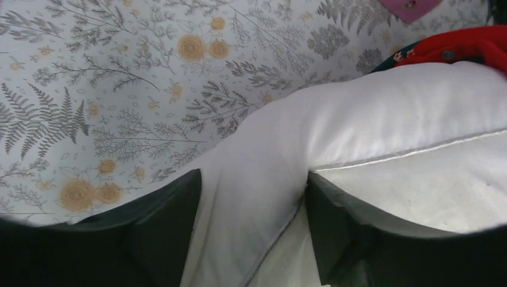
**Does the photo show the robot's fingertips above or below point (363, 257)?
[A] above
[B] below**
A

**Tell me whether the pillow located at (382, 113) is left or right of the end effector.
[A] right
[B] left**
A

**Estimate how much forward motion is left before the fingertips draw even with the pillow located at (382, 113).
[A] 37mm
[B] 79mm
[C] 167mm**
A

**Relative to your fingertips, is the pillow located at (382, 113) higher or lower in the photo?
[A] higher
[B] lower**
A

